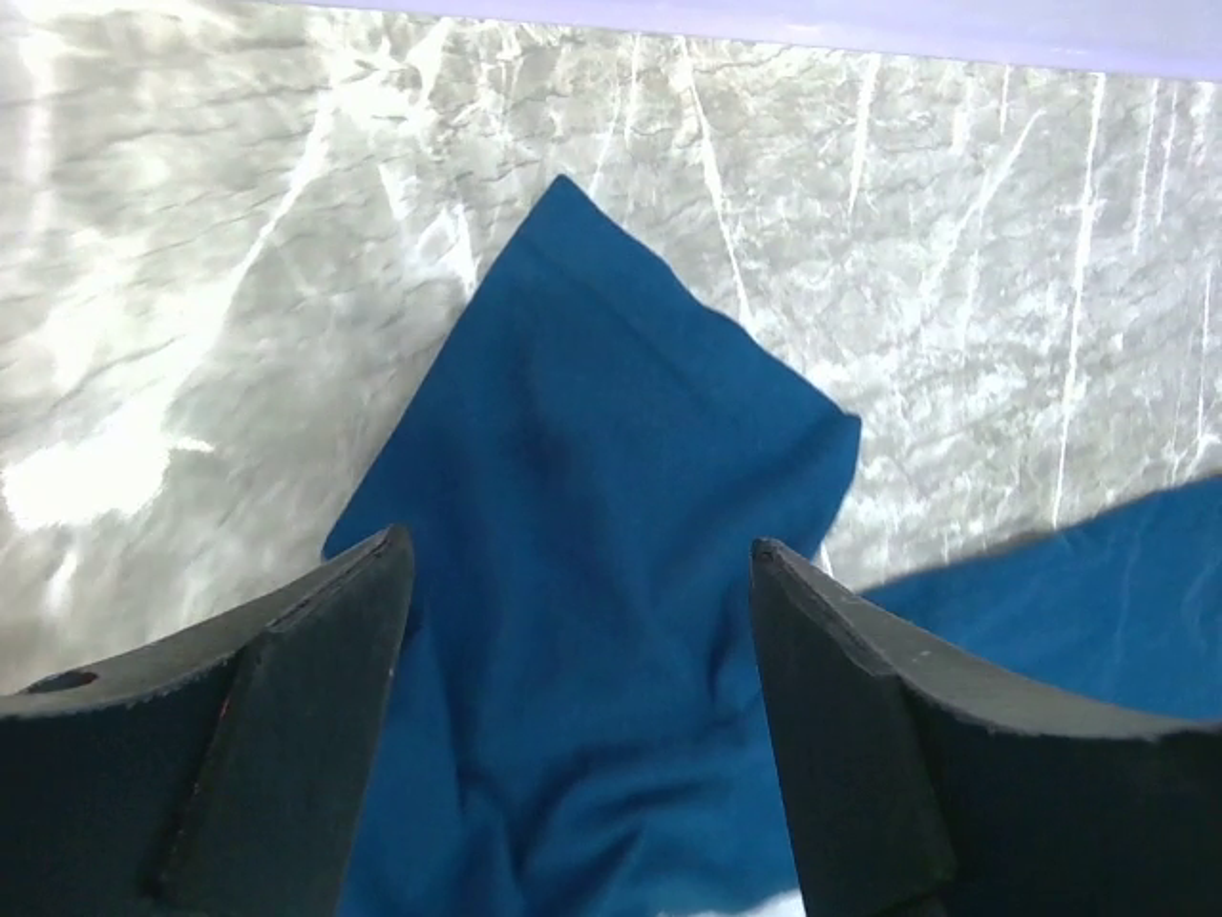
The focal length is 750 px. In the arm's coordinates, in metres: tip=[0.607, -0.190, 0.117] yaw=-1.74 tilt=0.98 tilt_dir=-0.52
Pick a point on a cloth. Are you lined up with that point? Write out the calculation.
Cloth: at (1104, 610)
Spot straight below the gripper: (454, 522)
Offset right in the image: about 0.322 m
Offset up in the image: about -0.049 m
Image right, in the arm's axes = (cos(yaw), sin(yaw)) = (cos(-1.74), sin(-1.74)) = (-0.168, -0.986)
Image up, in the arm's axes = (-sin(yaw), cos(yaw)) = (0.986, -0.168)
Move = offset right * image right + offset up * image up = 0.322 * (-0.168, -0.986) + (-0.049) * (0.986, -0.168) = (-0.102, -0.309) m
Goal = tip + move = (0.607, -0.190) + (-0.102, -0.309) = (0.505, -0.499) m
Distance to move = sqrt((-0.102)^2 + (-0.309)^2) = 0.325 m
Lined up (within 0.02 m)? 0.325 >= 0.02, so no
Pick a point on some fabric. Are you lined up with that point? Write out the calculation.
Fabric: at (587, 463)
Spot straight below the gripper: (454, 522)
Offset right in the image: about 0.044 m
Offset up in the image: about 0.020 m
Image right, in the arm's axes = (cos(yaw), sin(yaw)) = (cos(-1.74), sin(-1.74)) = (-0.168, -0.986)
Image up, in the arm's axes = (-sin(yaw), cos(yaw)) = (0.986, -0.168)
Move = offset right * image right + offset up * image up = 0.044 * (-0.168, -0.986) + 0.020 * (0.986, -0.168) = (0.012, -0.047) m
Goal = tip + move = (0.607, -0.190) + (0.012, -0.047) = (0.619, -0.237) m
Distance to move = sqrt(0.012^2 + (-0.047)^2) = 0.049 m
Lined up (within 0.02 m)? 0.049 >= 0.02, so no
